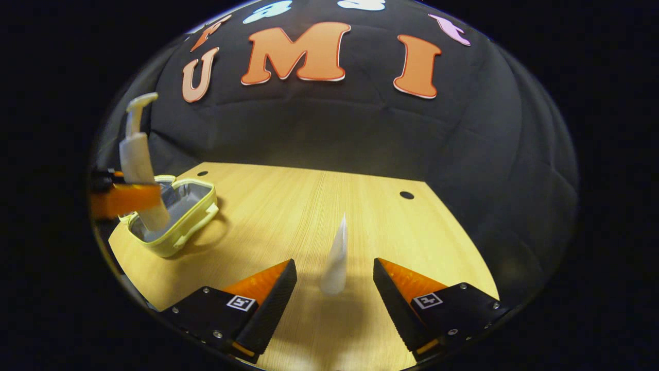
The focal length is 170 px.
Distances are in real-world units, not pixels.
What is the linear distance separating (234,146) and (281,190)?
341 millimetres

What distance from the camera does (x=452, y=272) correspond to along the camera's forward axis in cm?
24.1

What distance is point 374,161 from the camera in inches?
23.98

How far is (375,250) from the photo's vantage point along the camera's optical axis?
1.027ft

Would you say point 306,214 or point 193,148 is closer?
point 306,214

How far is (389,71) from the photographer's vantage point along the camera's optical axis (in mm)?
377

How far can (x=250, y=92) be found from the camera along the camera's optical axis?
0.440 meters

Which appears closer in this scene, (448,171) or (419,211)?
(419,211)

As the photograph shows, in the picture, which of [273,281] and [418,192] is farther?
[418,192]

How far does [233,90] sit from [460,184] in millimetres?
1051

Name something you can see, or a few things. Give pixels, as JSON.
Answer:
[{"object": "pump bottle", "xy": [139, 165]}, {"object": "white tube", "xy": [337, 257]}, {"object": "open suitcase", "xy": [177, 216]}]

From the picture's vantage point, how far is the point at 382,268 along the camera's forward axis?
12.2 cm

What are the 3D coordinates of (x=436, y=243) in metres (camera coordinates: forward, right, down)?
(0.327, 0.260, 0.148)

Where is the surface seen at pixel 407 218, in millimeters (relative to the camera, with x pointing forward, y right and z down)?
(418, 212, 88)

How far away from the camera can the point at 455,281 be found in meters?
0.216

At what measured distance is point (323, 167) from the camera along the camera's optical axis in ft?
2.115

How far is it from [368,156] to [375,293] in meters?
0.511

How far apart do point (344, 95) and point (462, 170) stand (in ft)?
2.020
